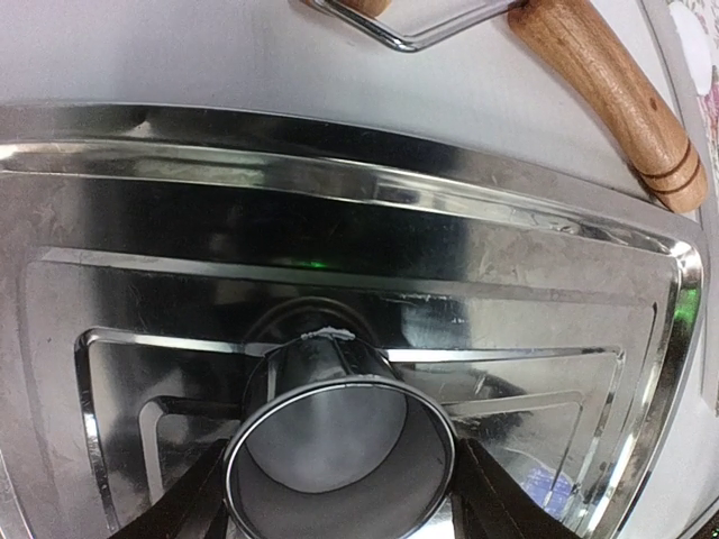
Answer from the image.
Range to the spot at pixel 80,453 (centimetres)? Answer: 10.0 centimetres.
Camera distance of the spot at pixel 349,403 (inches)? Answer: 4.3 inches.
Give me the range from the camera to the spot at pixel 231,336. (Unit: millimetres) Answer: 107 millimetres.
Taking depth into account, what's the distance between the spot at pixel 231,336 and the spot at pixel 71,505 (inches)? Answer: 4.1 inches.
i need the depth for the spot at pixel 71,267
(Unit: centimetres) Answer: 9.3 centimetres.
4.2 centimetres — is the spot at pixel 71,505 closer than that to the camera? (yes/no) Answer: No.
